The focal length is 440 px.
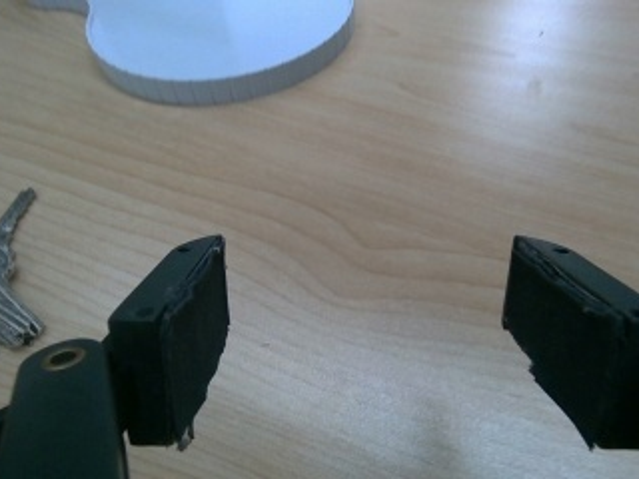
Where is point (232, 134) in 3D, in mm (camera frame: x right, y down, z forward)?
(-44, -54, 224)

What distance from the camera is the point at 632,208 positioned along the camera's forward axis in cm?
18.3

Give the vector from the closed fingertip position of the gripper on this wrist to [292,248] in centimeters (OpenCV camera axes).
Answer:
(-2.2, -0.3, 6.9)

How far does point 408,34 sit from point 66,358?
0.266m

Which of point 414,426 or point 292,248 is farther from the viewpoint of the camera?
point 292,248

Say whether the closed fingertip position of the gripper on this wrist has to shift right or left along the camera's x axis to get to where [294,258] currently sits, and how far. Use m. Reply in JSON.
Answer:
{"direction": "left", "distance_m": 0.021}

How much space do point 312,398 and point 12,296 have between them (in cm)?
12.4

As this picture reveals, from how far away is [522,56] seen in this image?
0.250 m

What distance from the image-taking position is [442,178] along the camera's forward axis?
0.651 feet

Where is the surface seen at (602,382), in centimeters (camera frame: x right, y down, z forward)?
(4.5, 2.3, 6.8)

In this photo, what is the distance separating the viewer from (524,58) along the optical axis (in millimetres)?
249

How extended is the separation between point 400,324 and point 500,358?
3.6 cm

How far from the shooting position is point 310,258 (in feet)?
0.583

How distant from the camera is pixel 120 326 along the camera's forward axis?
0.215ft

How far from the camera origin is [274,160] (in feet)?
0.692

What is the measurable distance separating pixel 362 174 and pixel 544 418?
0.121 m

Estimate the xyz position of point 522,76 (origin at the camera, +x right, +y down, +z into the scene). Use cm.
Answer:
(11.4, -9.1, 23.9)

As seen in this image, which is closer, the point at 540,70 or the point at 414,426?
the point at 414,426

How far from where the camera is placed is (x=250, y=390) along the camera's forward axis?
0.148 meters

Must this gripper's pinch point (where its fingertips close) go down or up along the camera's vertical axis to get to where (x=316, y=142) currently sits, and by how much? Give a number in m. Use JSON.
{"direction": "up", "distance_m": 0.055}

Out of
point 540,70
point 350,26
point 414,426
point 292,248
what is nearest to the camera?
point 414,426

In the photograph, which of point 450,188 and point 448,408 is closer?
point 448,408

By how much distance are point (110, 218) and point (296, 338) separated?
10.4cm

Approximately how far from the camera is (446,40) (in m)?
0.264

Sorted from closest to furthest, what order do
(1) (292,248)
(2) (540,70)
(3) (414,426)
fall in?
(3) (414,426), (1) (292,248), (2) (540,70)

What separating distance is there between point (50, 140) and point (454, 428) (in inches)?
9.23

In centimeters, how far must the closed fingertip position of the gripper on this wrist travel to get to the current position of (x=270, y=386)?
6.3
